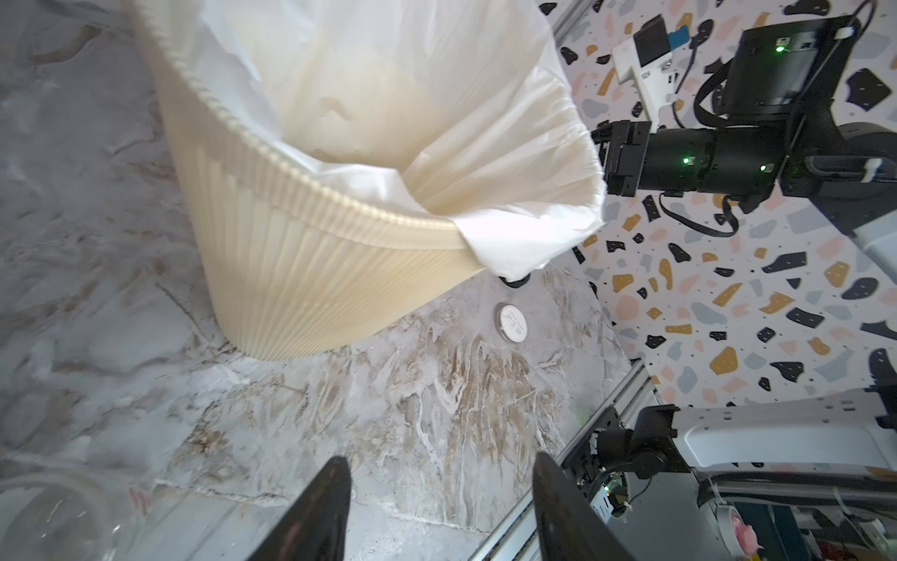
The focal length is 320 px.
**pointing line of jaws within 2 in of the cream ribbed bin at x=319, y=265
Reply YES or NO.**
NO

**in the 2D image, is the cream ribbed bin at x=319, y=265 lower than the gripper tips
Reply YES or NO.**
NO.

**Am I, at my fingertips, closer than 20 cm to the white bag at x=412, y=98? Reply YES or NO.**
NO

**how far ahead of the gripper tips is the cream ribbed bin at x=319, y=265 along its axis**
62 mm along the approach axis.

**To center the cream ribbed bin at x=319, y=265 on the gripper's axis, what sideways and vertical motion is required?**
Shift 53 mm to the left and 37 mm up.

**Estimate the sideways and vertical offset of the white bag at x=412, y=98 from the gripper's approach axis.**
Aligning the claw with the white bag at x=412, y=98 in the gripper's own frame takes 31 mm to the left and 108 mm up.

